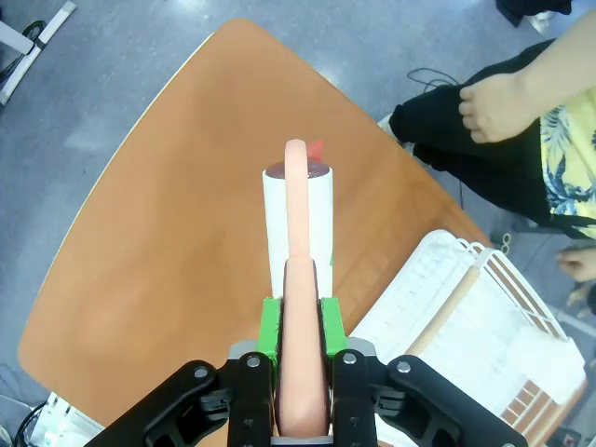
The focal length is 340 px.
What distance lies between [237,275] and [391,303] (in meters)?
0.209

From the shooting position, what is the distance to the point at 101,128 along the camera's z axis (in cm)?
105.6

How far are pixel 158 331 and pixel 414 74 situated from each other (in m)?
1.322

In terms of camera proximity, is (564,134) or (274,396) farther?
(564,134)

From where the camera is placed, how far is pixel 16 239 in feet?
3.407

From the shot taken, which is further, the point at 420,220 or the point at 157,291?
the point at 420,220

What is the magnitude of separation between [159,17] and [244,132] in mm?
1052

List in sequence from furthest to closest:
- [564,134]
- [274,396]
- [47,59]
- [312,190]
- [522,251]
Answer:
[522,251] > [47,59] > [564,134] > [312,190] > [274,396]

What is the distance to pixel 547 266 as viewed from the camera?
1.491 m

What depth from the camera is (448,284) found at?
460 mm

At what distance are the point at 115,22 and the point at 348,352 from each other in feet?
4.667

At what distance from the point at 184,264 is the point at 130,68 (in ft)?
3.380

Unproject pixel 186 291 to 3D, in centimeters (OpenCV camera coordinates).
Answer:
(-13.7, 7.7, 39.6)

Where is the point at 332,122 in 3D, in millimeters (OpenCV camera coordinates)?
(43, -131, 400)

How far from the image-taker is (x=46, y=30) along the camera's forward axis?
0.920m

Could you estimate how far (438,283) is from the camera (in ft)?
1.494

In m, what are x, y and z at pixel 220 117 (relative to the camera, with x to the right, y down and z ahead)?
(-0.091, -0.130, 0.375)

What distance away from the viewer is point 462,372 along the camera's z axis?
1.625 feet

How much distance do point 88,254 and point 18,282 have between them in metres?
1.165

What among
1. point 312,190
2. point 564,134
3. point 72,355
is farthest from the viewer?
point 72,355

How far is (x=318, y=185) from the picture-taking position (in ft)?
0.603

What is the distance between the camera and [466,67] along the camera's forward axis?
1280 mm

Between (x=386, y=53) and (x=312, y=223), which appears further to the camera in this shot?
(x=386, y=53)
